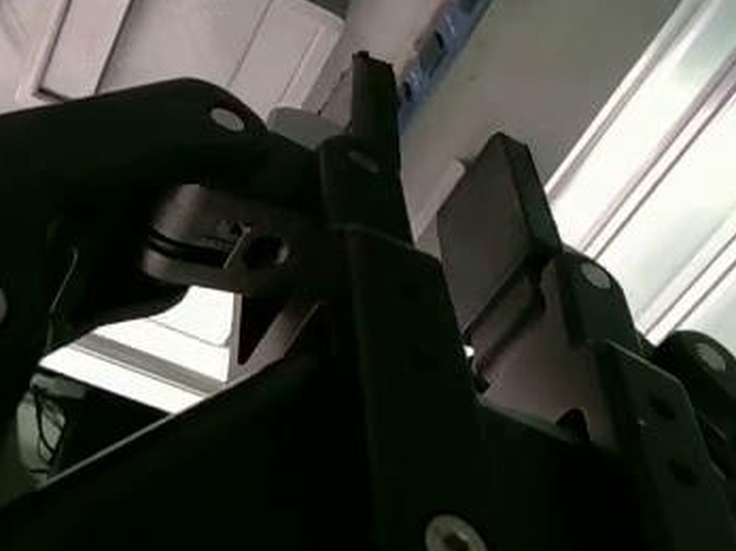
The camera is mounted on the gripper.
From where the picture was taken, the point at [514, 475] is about 8.7 cm away.
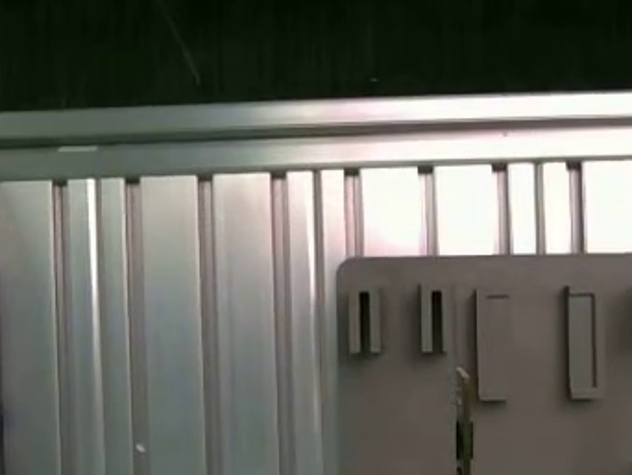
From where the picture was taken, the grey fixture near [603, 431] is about 35.7 cm away.
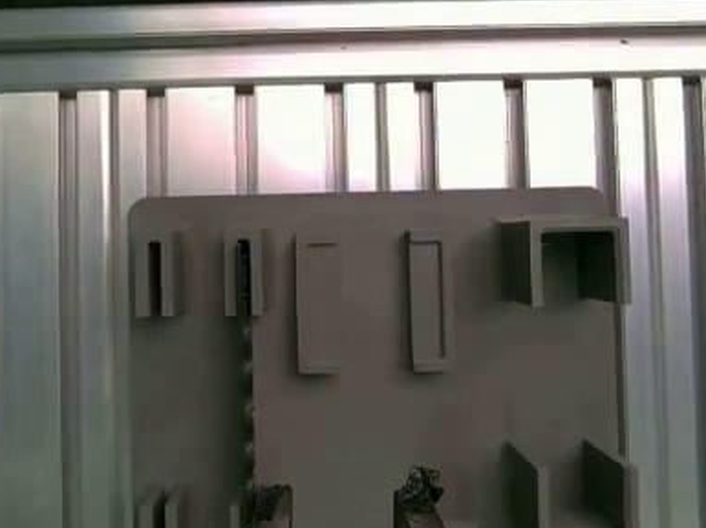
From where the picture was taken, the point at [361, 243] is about 31.3 cm away.
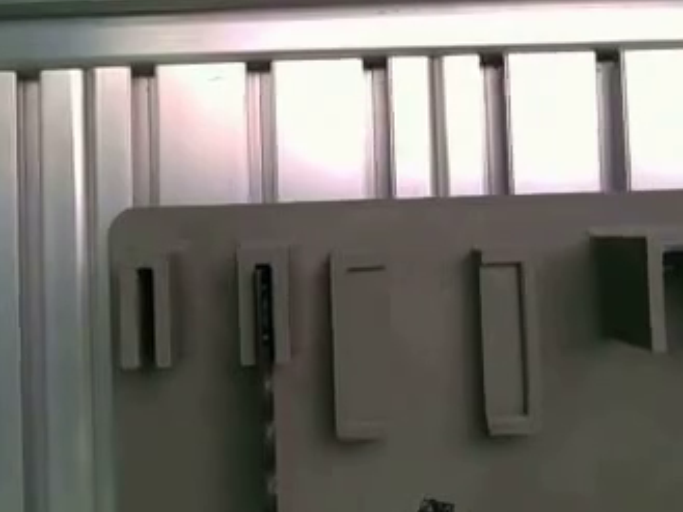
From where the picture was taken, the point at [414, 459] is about 27.5 cm away.
